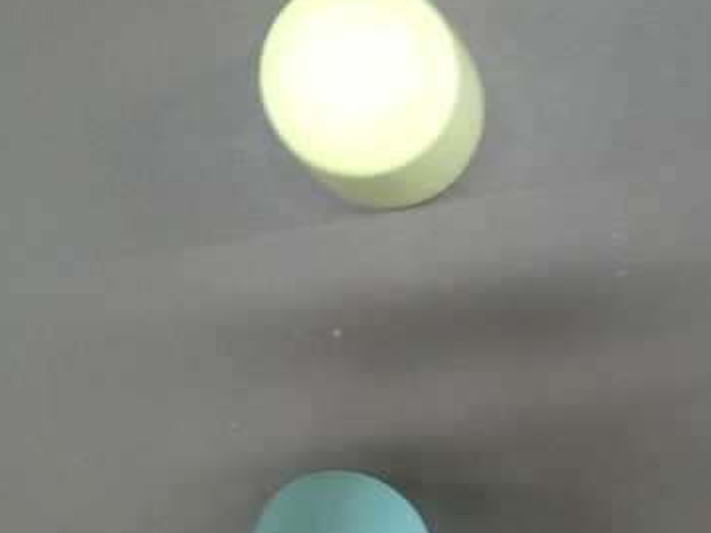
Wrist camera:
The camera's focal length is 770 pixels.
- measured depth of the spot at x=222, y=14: 30.8 centimeters
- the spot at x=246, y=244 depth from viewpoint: 31.3 centimeters
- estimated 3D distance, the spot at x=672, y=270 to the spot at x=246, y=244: 16.9 centimeters
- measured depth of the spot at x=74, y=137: 32.0 centimeters
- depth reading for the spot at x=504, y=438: 30.4 centimeters
